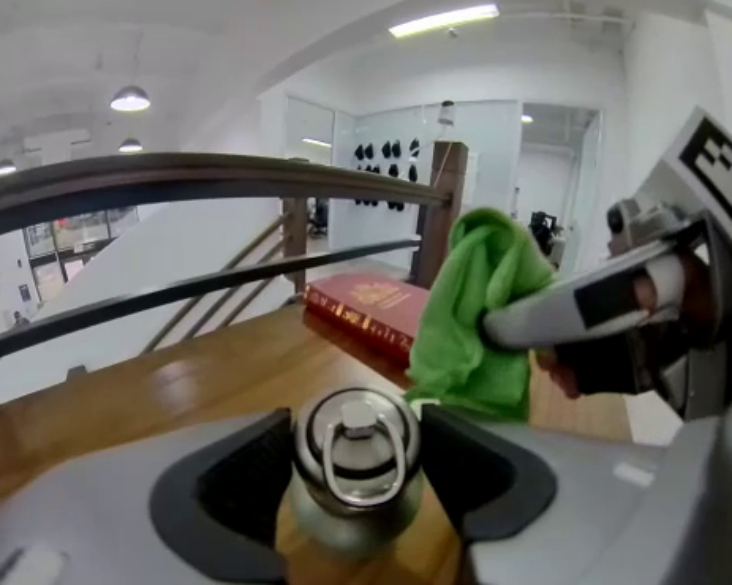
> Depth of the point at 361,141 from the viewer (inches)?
Maybe 130.2 inches.
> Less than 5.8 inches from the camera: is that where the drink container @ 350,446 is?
yes
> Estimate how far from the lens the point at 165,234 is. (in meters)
Estimated at 1.313 meters.
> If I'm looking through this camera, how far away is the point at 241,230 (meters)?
Its depth is about 1.734 meters.
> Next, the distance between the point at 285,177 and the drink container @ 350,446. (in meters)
The distance is about 0.479 meters.
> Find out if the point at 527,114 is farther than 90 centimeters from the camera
yes
